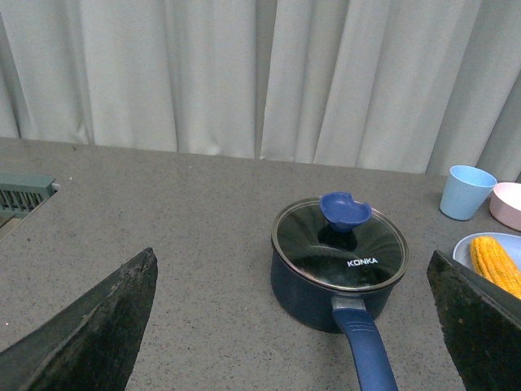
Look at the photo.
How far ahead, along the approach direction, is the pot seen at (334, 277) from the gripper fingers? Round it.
about 0.18 metres
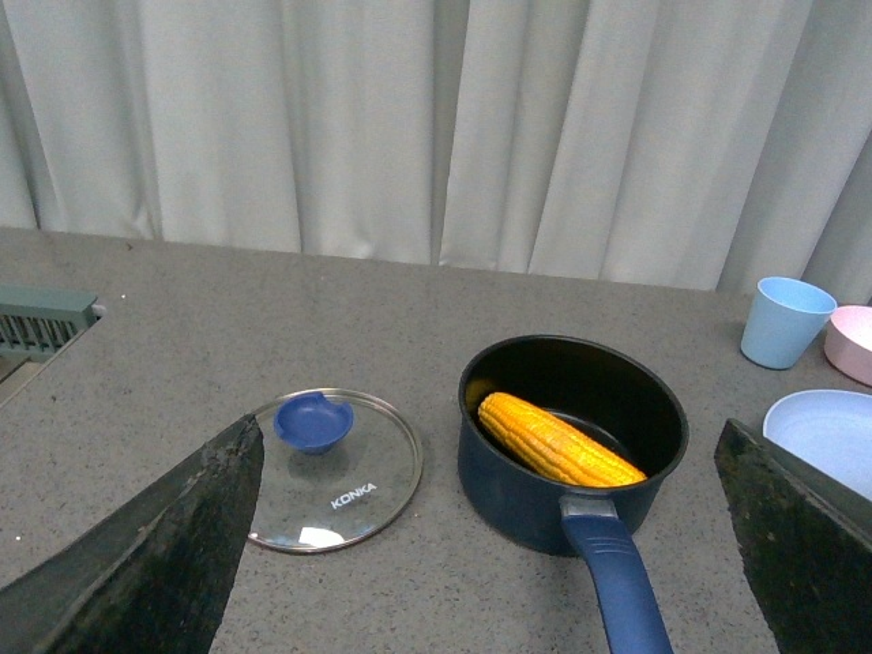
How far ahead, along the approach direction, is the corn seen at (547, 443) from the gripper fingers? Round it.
about 0.23 metres
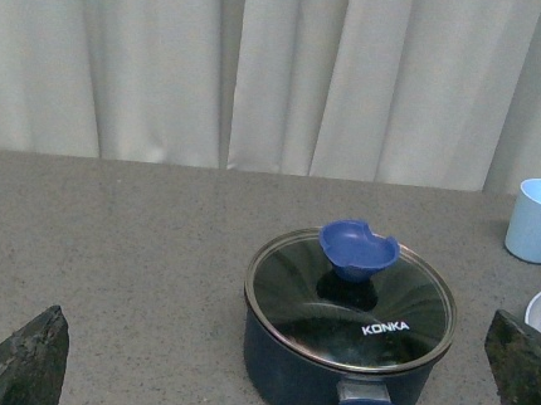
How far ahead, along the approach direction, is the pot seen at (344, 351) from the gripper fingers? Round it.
about 0.18 metres
